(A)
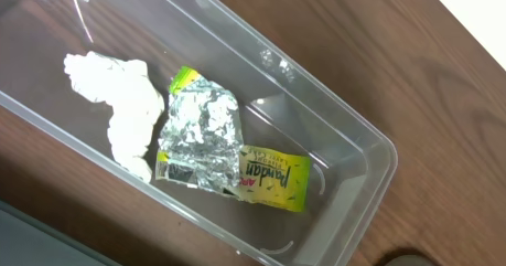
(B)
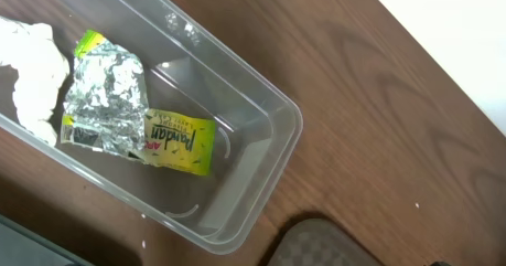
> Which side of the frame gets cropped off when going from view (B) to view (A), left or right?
right
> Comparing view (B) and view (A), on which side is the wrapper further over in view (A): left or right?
right
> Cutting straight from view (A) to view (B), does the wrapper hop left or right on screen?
left
